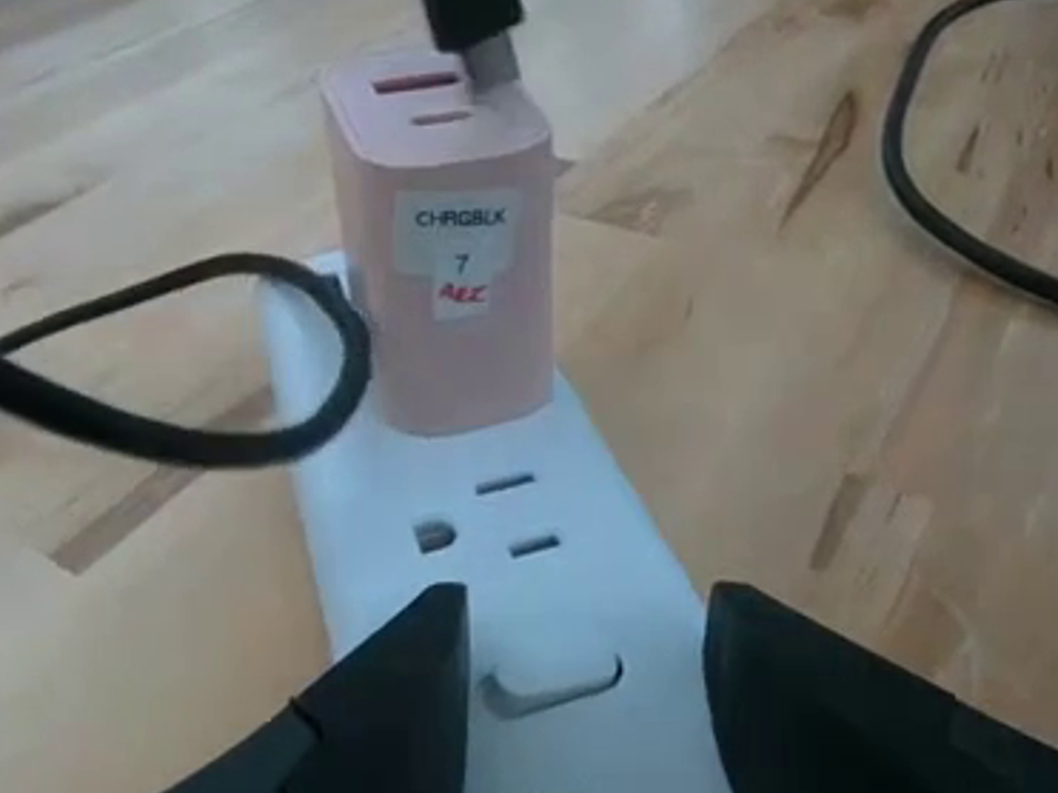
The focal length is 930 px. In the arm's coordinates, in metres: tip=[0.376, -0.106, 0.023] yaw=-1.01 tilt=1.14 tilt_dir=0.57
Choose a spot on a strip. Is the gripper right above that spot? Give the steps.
Strip: pixel (500, 560)
Where the gripper would land: (590, 644)
Error right in the image ≈ -0.011 m
Error up in the image ≈ 0.014 m
Image right, in the arm's axes = (cos(yaw), sin(yaw)) = (cos(-1.01), sin(-1.01)) = (0.532, -0.847)
Image up, in the arm's axes = (-sin(yaw), cos(yaw)) = (0.847, 0.532)
Move = error right * image right + error up * image up = -0.011 * (0.532, -0.847) + 0.014 * (0.847, 0.532) = (0.006, 0.017) m
New position = tip + move = (0.376, -0.106) + (0.006, 0.017) = (0.382, -0.089) m
Distance to move = sqrt(0.006^2 + 0.017^2) = 0.018 m
Lined up (within 0.02 m)? 0.018 < 0.02, so yes
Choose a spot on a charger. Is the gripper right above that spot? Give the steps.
Charger: pixel (443, 261)
Where the gripper would land: (590, 644)
Error right in the image ≈ -0.018 m
Error up in the image ≈ 0.043 m
Image right, in the arm's axes = (cos(yaw), sin(yaw)) = (cos(-1.01), sin(-1.01)) = (0.532, -0.847)
Image up, in the arm's axes = (-sin(yaw), cos(yaw)) = (0.847, 0.532)
Move = error right * image right + error up * image up = -0.018 * (0.532, -0.847) + 0.043 * (0.847, 0.532) = (0.027, 0.038) m
New position = tip + move = (0.376, -0.106) + (0.027, 0.038) = (0.403, -0.068) m
Distance to move = sqrt(0.027^2 + 0.038^2) = 0.047 m
Lined up (within 0.02 m)? 0.047 >= 0.02, so no
